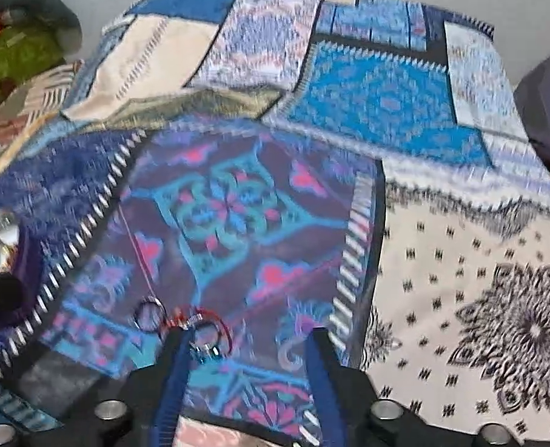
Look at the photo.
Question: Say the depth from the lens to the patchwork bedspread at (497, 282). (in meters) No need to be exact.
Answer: 0.20 meters

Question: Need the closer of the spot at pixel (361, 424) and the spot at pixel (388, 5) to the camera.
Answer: The spot at pixel (361, 424)

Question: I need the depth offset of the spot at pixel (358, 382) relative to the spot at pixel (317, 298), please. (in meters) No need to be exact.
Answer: -0.14 meters

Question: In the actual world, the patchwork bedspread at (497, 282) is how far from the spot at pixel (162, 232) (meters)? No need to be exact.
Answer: 0.23 meters

